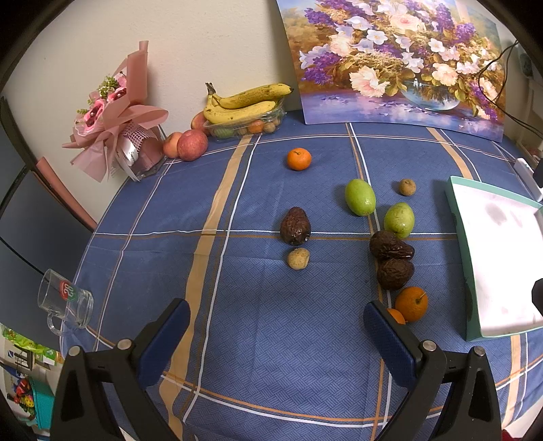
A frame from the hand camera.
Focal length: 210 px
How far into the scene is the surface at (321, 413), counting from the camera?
14.3cm.
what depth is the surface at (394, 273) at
18.1cm.
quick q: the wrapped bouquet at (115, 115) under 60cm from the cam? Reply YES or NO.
YES.
